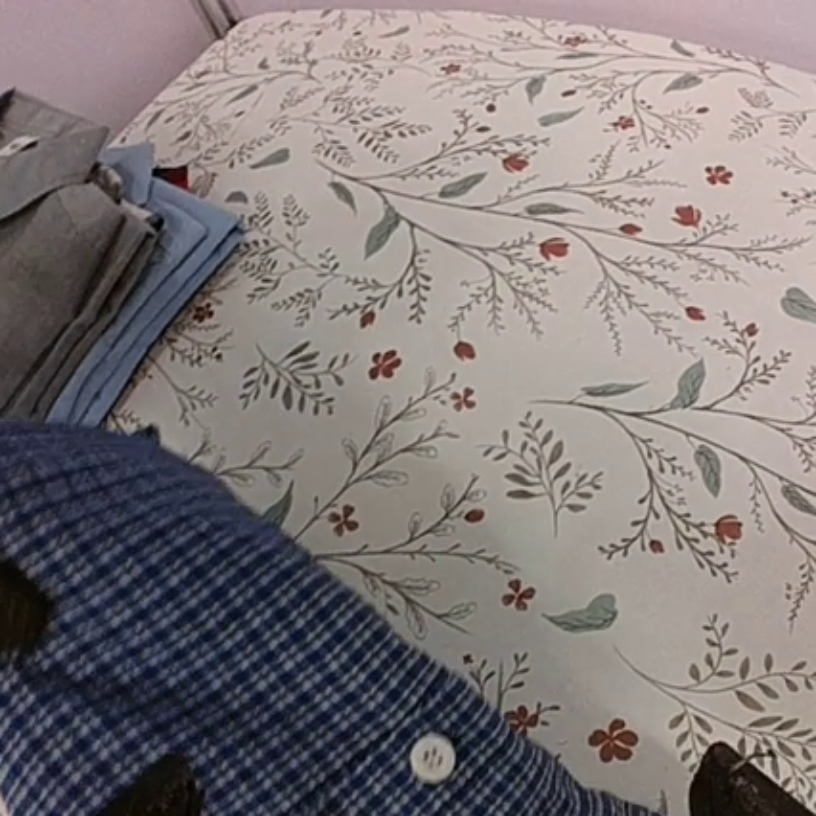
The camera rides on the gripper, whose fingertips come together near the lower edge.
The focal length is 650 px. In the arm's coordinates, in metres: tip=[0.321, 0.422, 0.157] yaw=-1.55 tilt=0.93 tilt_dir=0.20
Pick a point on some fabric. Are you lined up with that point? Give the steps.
Fabric: pixel (205, 642)
Where the gripper would land, going straight down: (520, 773)
Error right in the picture: about -0.073 m
Error up in the picture: about 0.034 m
Picture right, in the arm's axes = (cos(yaw), sin(yaw)) = (cos(-1.55), sin(-1.55)) = (0.021, -1.000)
Picture up, in the arm's axes = (-sin(yaw), cos(yaw)) = (1.000, 0.021)
Move = error right * picture right + error up * picture up = -0.073 * (0.021, -1.000) + 0.034 * (1.000, 0.021) = (0.032, 0.074) m
Goal = tip + move = (0.321, 0.422) + (0.032, 0.074) = (0.353, 0.496) m
Distance to move = sqrt(0.032^2 + 0.074^2) = 0.081 m
Lined up (within 0.02 m)? 0.081 >= 0.02, so no
